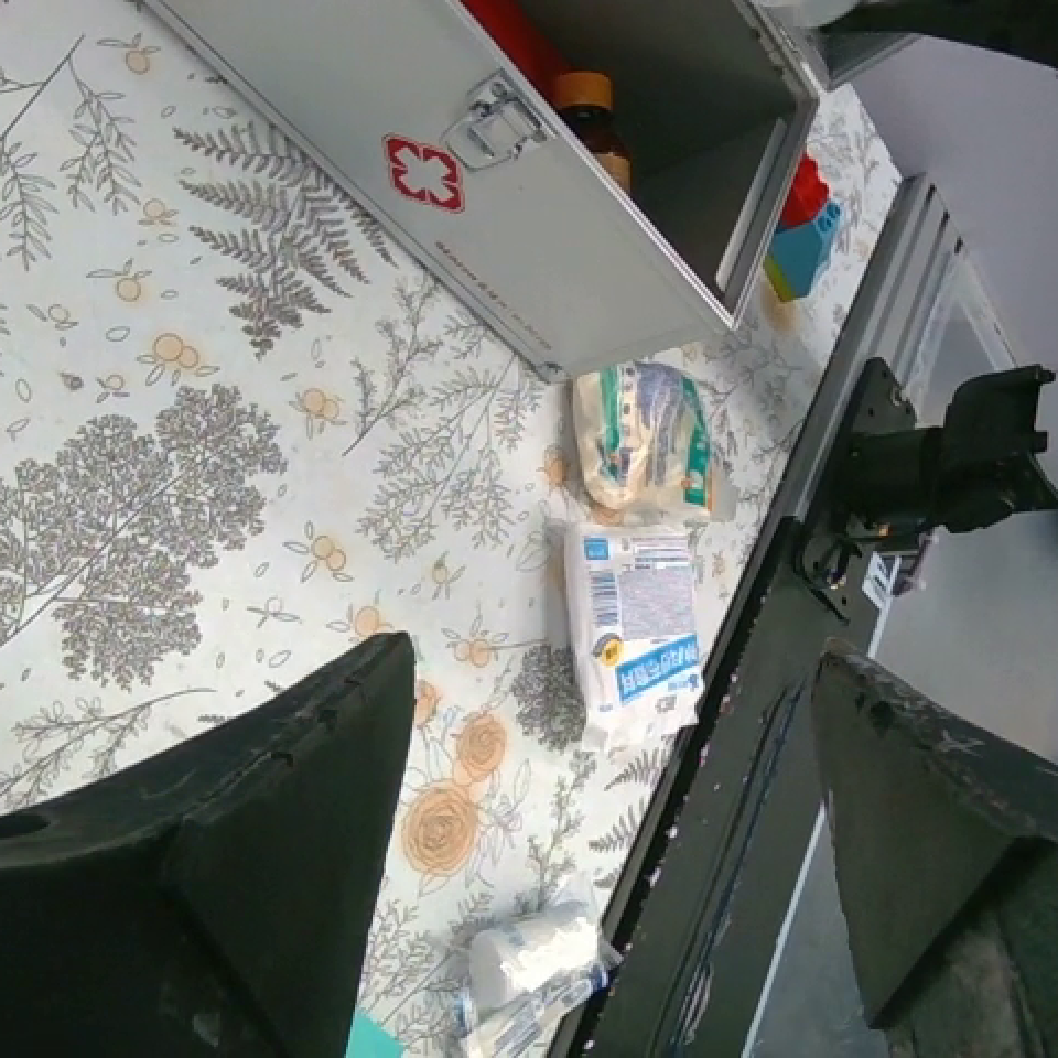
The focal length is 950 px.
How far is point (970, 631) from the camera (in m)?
0.80
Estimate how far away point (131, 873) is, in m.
0.07
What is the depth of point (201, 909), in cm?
7.6
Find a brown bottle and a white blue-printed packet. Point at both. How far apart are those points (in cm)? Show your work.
Brown bottle: pixel (578, 93), depth ~ 45.3 cm
White blue-printed packet: pixel (624, 563), depth ~ 48.5 cm
Difference in the image plane ~ 22.7 cm
Depth difference = 48.5 - 45.3 = 3.2 cm
Distance = sqrt(difference in the image plane**2 + depth difference**2) = sqrt(22.7**2 + 3.2**2) = 22.9 cm
